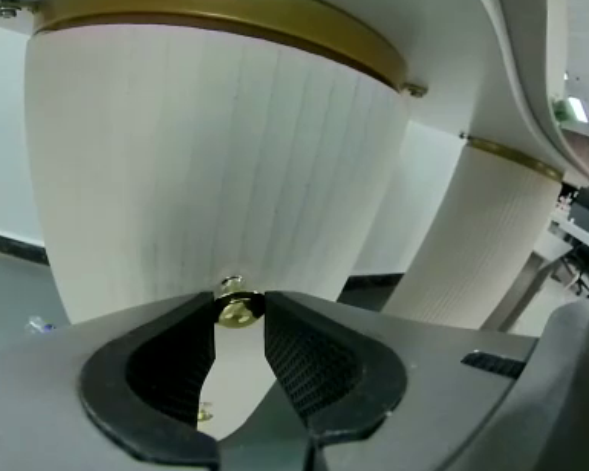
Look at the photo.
### Calculate the distance from the small brass knob located at (233, 317) to pixel (141, 323). Report lengths in centimeters.
about 4 centimetres

### what depth is the small brass knob located at (233, 317) at
Report lengths in centimeters.
about 11 centimetres

### Which has the lower depth value, pixel (429, 269) or pixel (291, 361)?
pixel (291, 361)

### Checking: how far is pixel (147, 320) from my camera right now (centimeters)?
about 8 centimetres

### Which object, pixel (283, 363) or pixel (318, 369), has more distance to the camera?
pixel (283, 363)

### What's the camera's distance to pixel (141, 323) (centimeters)?
about 7 centimetres

